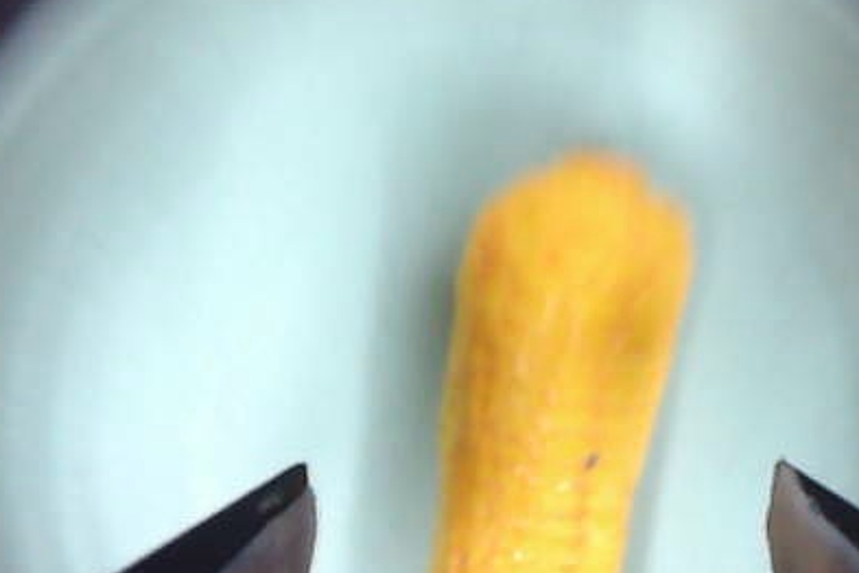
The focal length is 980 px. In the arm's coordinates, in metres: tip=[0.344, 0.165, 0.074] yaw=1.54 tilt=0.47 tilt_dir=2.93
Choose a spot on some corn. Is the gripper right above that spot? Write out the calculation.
Corn: pixel (554, 477)
Spot straight below the gripper: (530, 474)
Error right in the image: about 0.004 m
Error up in the image: about -0.001 m
Image right, in the arm's axes = (cos(yaw), sin(yaw)) = (cos(1.54), sin(1.54)) = (0.031, 1.000)
Image up, in the arm's axes = (-sin(yaw), cos(yaw)) = (-1.000, 0.031)
Move = error right * image right + error up * image up = 0.004 * (0.031, 1.000) + (-0.001) * (-1.000, 0.031) = (0.001, 0.004) m
New position = tip + move = (0.344, 0.165) + (0.001, 0.004) = (0.345, 0.169) m
Distance to move = sqrt(0.001^2 + 0.004^2) = 0.004 m
Lined up (within 0.02 m)? 0.004 < 0.02, so yes
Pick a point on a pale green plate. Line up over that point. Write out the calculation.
Pale green plate: pixel (114, 213)
Spot straight below the gripper: (530, 474)
Error right in the image: about -0.074 m
Error up in the image: about 0.044 m
Image right, in the arm's axes = (cos(yaw), sin(yaw)) = (cos(1.54), sin(1.54)) = (0.031, 1.000)
Image up, in the arm's axes = (-sin(yaw), cos(yaw)) = (-1.000, 0.031)
Move = error right * image right + error up * image up = -0.074 * (0.031, 1.000) + 0.044 * (-1.000, 0.031) = (-0.046, -0.073) m
New position = tip + move = (0.344, 0.165) + (-0.046, -0.073) = (0.298, 0.092) m
Distance to move = sqrt((-0.046)^2 + (-0.073)^2) = 0.086 m
Lined up before the move (within 0.02 m)? 0.086 >= 0.02, so no
